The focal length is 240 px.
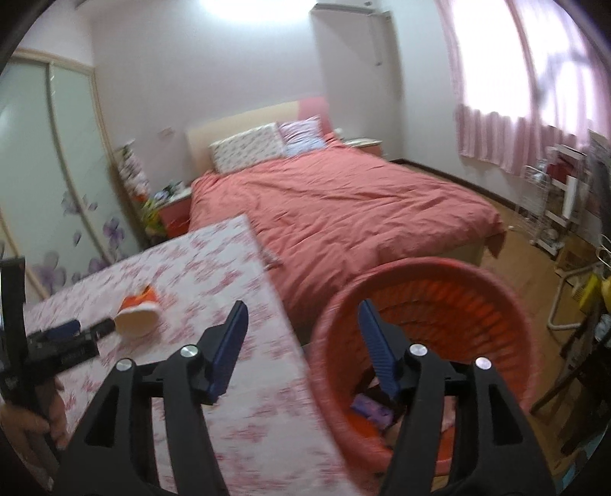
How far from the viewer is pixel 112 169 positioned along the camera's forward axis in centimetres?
171.3

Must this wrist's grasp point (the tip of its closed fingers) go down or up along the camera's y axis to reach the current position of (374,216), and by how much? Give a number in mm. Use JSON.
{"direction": "up", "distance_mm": 170}

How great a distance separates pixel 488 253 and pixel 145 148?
314.4 centimetres

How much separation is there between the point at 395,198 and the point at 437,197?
0.21 m

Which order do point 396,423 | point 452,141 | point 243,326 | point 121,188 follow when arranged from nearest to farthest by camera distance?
point 243,326 → point 396,423 → point 121,188 → point 452,141

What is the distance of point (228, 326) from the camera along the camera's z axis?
0.314ft

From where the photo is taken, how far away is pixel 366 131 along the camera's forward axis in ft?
8.54

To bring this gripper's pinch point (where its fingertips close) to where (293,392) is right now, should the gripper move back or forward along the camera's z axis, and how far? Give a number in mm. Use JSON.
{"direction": "forward", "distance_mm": 56}

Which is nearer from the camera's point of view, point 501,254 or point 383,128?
point 501,254

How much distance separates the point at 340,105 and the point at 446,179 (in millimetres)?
1530

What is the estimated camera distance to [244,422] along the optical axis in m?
0.16

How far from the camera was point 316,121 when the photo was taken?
2.21 m

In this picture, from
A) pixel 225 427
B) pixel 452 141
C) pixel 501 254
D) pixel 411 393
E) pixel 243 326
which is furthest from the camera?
pixel 452 141

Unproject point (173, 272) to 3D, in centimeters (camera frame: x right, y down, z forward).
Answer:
(-24.0, 4.1, 38.5)

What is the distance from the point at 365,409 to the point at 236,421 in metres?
0.23

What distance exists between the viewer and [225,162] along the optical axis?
198.3 centimetres

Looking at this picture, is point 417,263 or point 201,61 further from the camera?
point 201,61

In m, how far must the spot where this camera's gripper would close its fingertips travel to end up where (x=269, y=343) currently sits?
0.13

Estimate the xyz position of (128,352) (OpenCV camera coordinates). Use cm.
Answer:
(-24.6, 14.5, 23.8)

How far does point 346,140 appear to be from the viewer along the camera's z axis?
247.2 cm

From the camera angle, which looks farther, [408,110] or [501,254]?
[408,110]

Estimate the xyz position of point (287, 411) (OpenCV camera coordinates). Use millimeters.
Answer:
(-14, 142, 170)

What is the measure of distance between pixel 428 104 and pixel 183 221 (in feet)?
9.78

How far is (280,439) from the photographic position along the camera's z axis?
0.15 metres

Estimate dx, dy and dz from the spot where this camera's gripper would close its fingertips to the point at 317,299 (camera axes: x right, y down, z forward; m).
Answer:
(0.038, 0.109, 0.550)

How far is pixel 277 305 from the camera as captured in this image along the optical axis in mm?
284

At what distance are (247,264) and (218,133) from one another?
214.6 centimetres
